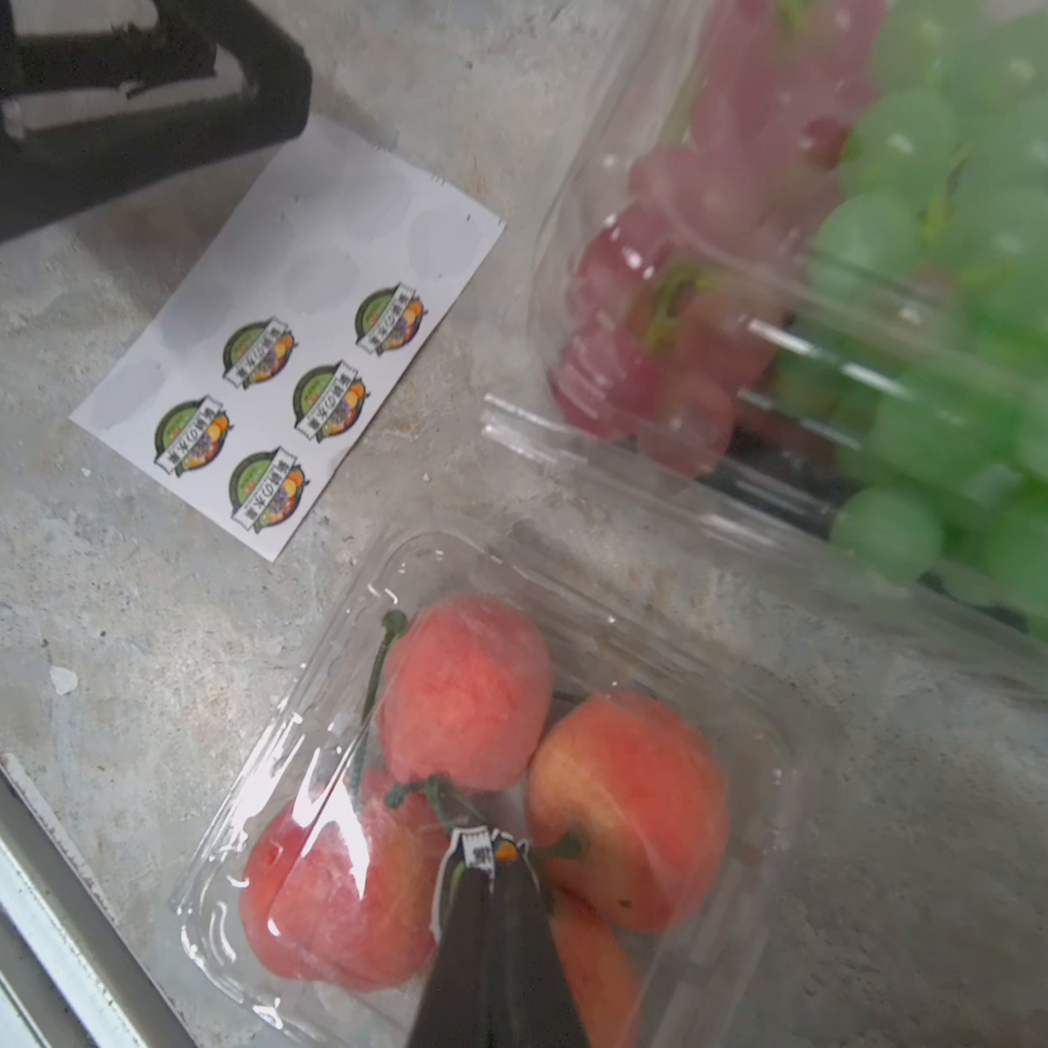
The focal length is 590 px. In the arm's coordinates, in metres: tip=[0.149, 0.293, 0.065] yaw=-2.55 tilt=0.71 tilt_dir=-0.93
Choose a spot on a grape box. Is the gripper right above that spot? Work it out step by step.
Grape box: pixel (1035, 364)
Spot straight below the gripper: (500, 827)
Offset right in the picture ≈ 0.079 m
Offset up in the picture ≈ 0.073 m
Picture right, in the arm's axes = (cos(yaw), sin(yaw)) = (cos(-2.55), sin(-2.55)) = (-0.830, -0.558)
Picture up, in the arm's axes = (-sin(yaw), cos(yaw)) = (0.558, -0.830)
Move = offset right × picture right + offset up × picture up = 0.079 × (-0.830, -0.558) + 0.073 × (0.558, -0.830) = (-0.025, -0.105) m
New position = tip + move = (0.149, 0.293) + (-0.025, -0.105) = (0.124, 0.188) m
Distance to move = √((-0.025)² + (-0.105)²) = 0.108 m
Lined up (within 0.02 m)? 0.108 ≥ 0.02, so no
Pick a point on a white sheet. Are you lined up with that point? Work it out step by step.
White sheet: pixel (327, 229)
Spot straight below the gripper: (500, 827)
Offset right in the picture ≈ -0.056 m
Offset up in the picture ≈ 0.163 m
Picture right, in the arm's axes = (cos(yaw), sin(yaw)) = (cos(-2.55), sin(-2.55)) = (-0.830, -0.558)
Picture up, in the arm's axes = (-sin(yaw), cos(yaw)) = (0.558, -0.830)
Move = offset right × picture right + offset up × picture up = -0.056 × (-0.830, -0.558) + 0.163 × (0.558, -0.830) = (0.137, -0.104) m
New position = tip + move = (0.149, 0.293) + (0.137, -0.104) = (0.286, 0.189) m
Distance to move = √(0.137² + (-0.104)²) = 0.172 m
Lined up (within 0.02 m)? 0.172 ≥ 0.02, so no
